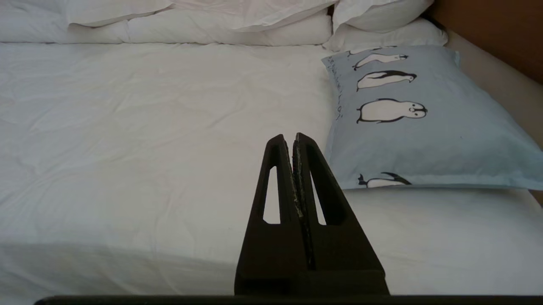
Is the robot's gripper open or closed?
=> It is closed.
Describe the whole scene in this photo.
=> A black gripper points out over a bed covered in white bedding. A light blue pillow decorated with penguins lies on the right side of the bed. More white bedding is bunched up along the far edge.
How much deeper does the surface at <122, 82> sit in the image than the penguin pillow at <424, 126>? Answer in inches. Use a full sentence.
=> Along the optical axis, the surface at <122, 82> is offset behind the penguin pillow at <424, 126> by 16.6 inches.
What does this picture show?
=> The picture shows a black gripper in front of a white bed with a blue penguin-print pillow on it.
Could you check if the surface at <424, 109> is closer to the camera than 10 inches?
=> No
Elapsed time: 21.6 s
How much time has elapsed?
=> The elapsed time is 21.6 seconds.
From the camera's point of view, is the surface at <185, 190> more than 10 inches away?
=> Yes
